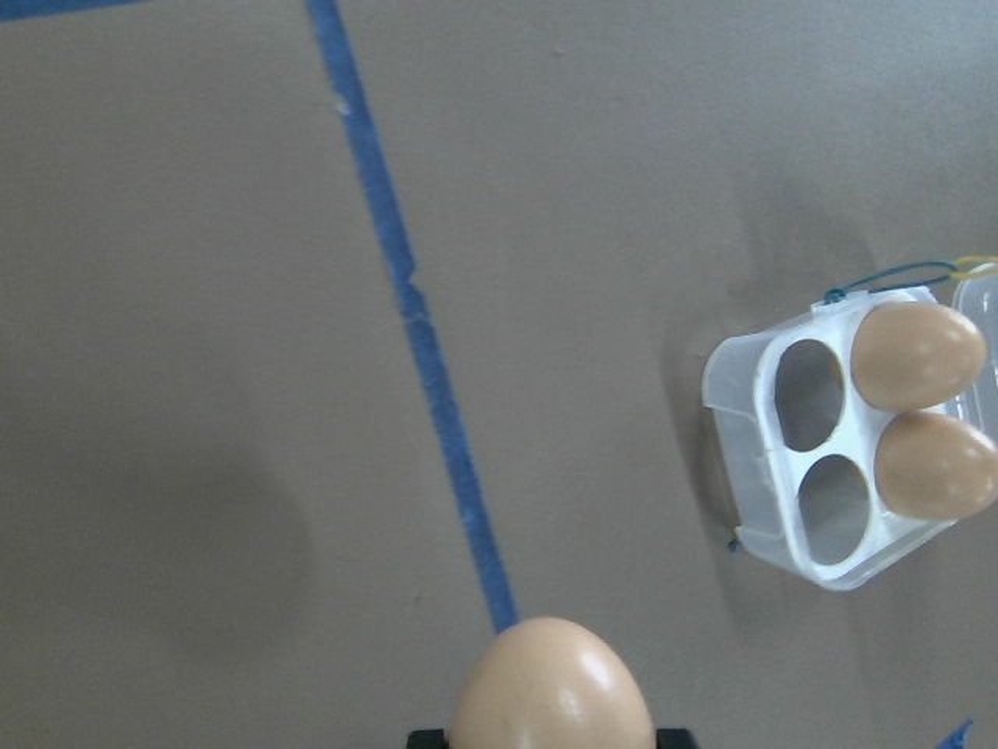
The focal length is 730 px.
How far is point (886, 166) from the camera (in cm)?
33.6
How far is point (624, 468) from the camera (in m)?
0.278
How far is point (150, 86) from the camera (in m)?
0.209
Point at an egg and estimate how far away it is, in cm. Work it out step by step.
Location: (549, 687)
Edges: (467, 683), (635, 683)
Apparent size = 635 - 467 = 168 px
Physical size ≈ 3.7 cm
Depth = focal length · physical size / apparent size = 730 · 3.7 / 168 = 16.1 cm
